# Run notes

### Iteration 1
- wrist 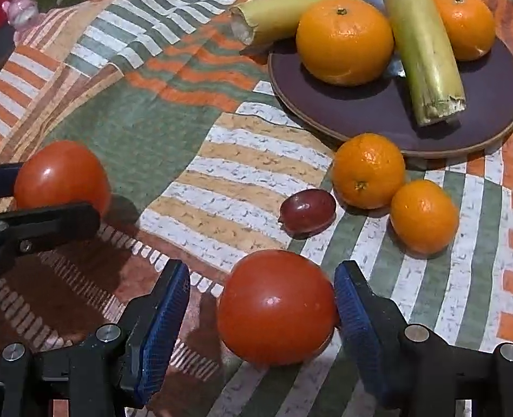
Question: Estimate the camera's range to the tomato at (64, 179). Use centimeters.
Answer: 12.7


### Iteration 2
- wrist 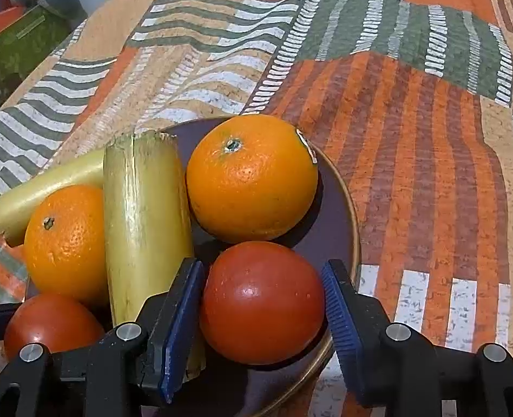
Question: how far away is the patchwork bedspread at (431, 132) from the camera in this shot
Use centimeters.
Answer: 20.4

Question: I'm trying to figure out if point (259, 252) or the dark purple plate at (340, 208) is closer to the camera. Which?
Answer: point (259, 252)

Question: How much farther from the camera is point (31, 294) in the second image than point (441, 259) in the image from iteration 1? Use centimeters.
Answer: 2.8

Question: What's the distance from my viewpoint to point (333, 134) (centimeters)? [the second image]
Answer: 21.5

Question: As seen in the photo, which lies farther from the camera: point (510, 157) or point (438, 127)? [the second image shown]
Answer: point (438, 127)

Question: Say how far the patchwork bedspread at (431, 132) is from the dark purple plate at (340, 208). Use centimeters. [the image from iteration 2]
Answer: 11.2

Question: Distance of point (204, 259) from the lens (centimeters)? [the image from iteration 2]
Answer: 16.0

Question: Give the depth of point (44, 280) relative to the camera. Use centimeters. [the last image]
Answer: 13.4

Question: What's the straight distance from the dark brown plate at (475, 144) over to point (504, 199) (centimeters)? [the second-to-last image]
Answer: 3.6

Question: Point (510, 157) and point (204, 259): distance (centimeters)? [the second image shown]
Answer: 18.8

